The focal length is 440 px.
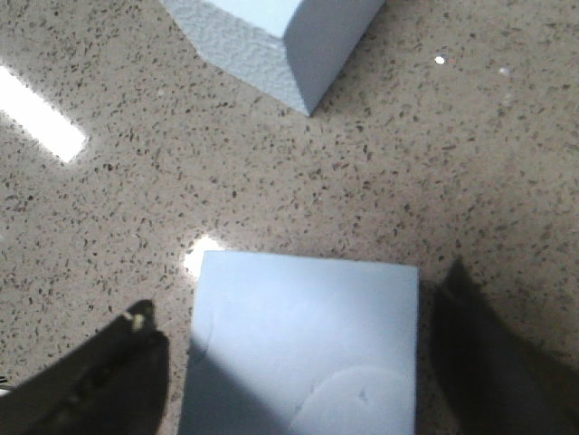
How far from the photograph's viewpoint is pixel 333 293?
10.6 cm

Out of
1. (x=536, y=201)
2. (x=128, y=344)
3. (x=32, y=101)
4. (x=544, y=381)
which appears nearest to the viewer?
(x=544, y=381)

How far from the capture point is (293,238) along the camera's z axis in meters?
0.178

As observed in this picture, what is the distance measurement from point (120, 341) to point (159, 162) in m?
0.118

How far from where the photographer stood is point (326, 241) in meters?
0.175

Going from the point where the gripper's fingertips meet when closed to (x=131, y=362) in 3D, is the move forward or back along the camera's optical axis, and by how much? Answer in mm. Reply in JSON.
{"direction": "back", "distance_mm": 19}

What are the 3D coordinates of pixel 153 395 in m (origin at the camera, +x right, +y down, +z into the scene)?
(-0.032, 0.046, 0.109)

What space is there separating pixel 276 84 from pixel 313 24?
32 millimetres

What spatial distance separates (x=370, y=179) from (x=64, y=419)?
0.436 ft

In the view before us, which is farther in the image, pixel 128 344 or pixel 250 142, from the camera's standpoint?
pixel 250 142

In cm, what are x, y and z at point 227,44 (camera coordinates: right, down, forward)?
(-2.2, -6.0, 16.5)

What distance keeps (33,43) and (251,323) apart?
0.668 feet

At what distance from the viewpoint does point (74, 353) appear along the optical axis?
0.088 meters

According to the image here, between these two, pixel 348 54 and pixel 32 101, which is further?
pixel 32 101

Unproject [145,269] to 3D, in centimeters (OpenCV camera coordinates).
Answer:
(-6.0, 2.6, 18.9)

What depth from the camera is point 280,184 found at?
0.184 meters

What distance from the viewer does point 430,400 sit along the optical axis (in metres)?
0.155

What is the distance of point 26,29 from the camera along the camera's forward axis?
0.231 meters

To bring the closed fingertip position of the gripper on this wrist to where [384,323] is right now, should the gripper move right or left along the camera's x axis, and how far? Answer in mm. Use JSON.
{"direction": "right", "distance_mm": 20}

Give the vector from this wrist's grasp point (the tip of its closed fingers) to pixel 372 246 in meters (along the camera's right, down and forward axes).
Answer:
(0.030, -0.017, 0.054)

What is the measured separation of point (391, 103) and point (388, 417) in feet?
0.403

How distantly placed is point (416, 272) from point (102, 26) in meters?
0.197

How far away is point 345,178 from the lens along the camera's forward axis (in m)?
0.179

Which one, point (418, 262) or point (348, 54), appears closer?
point (418, 262)

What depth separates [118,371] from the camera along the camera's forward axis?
92 millimetres

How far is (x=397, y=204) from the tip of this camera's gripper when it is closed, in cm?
7.6

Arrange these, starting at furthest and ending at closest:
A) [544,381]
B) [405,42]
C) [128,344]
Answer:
[405,42] → [128,344] → [544,381]
